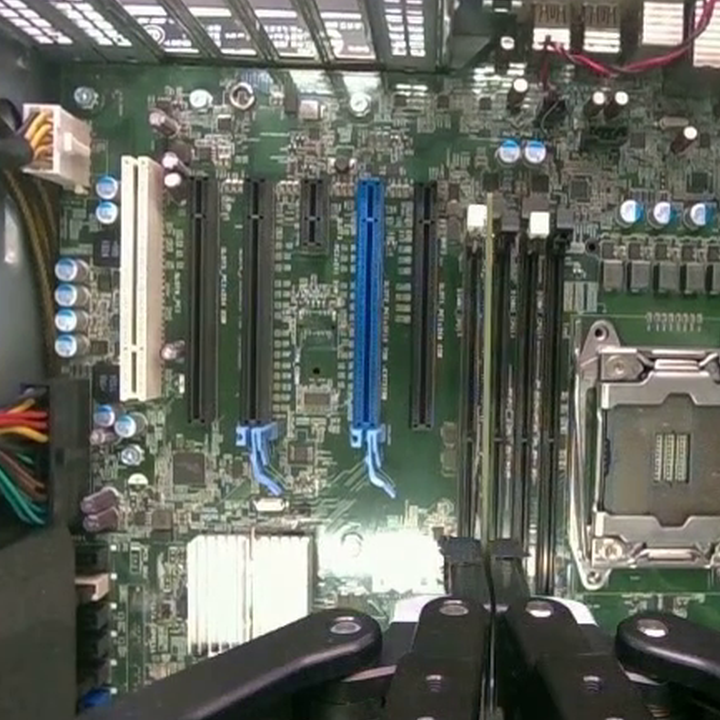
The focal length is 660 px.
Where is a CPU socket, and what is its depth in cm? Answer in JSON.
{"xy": [669, 451], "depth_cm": 25.0}
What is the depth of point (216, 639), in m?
0.24
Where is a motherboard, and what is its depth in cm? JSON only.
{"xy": [393, 310], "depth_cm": 24.7}
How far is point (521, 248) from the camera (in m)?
0.24
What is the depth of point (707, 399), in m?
0.25
